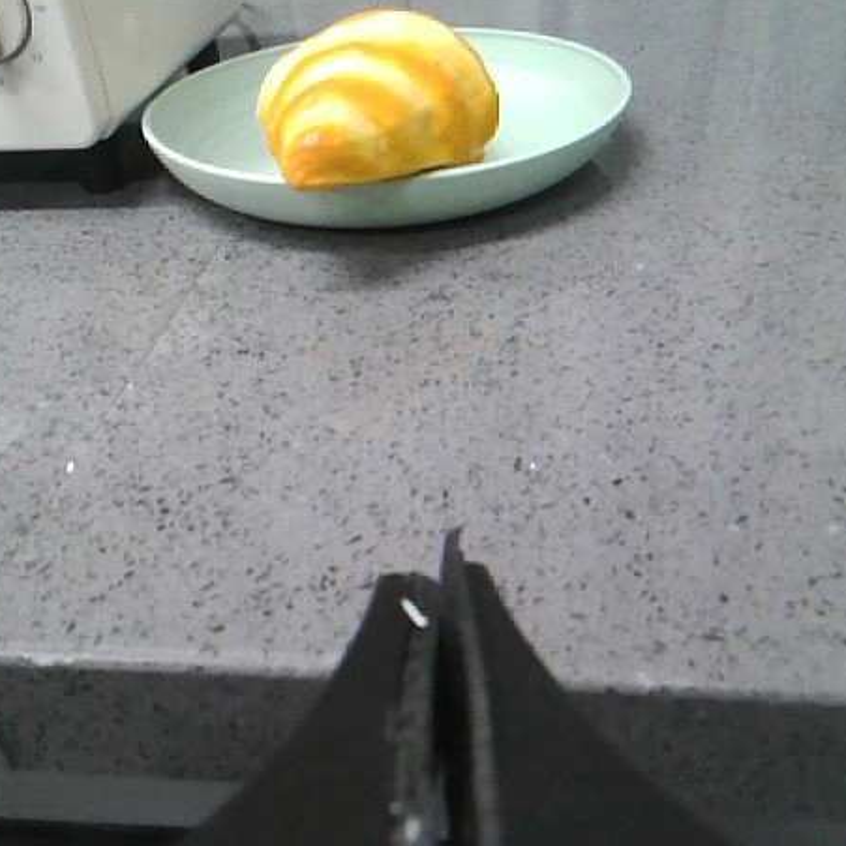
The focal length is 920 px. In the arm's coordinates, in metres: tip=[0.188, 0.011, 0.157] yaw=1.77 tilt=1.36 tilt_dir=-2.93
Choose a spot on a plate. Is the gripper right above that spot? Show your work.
Plate: at (556, 119)
Where the gripper would land: below the image
Offset right in the image ≈ 0.053 m
Offset up in the image ≈ 0.317 m
Image right, in the arm's axes = (cos(yaw), sin(yaw)) = (cos(1.77), sin(1.77)) = (-0.198, 0.980)
Image up, in the arm's axes = (-sin(yaw), cos(yaw)) = (-0.980, -0.198)
Move = offset right × image right + offset up × image up = 0.053 × (-0.198, 0.980) + 0.317 × (-0.980, -0.198) = (-0.321, -0.011) m
Target = tip + move = (0.188, 0.011) + (-0.321, -0.011) = (-0.133, 0.000) m
Length of the move = √((-0.321)² + (-0.011)²) = 0.321 m
Lined up (within 0.02 m)? 0.321 ≥ 0.02, so no
